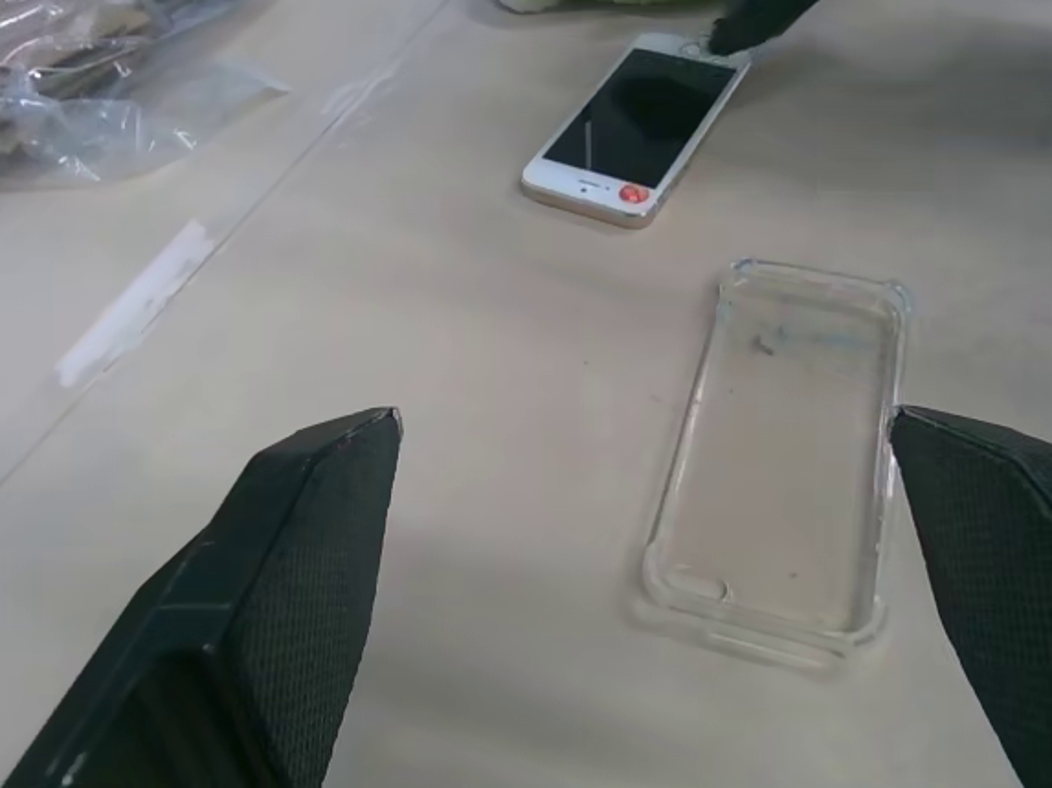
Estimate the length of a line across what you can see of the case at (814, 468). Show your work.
Physical size ≈ 6.0 cm
Edges: (677, 445), (890, 482)
Size in pixels = √((890 − 677)² + (482 − 445)²) = 216 px
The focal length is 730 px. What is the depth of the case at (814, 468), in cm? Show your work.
Depth = focal length × physical size / size in pixels = 730 × 6.0 / 216 = 20.3 cm
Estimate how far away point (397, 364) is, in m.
0.233
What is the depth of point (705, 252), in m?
0.260
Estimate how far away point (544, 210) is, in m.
0.278
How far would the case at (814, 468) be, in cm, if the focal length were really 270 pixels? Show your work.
Depth = focal length × physical size / size in pixels = 270 × 6.0 / 216 = 7.5 cm
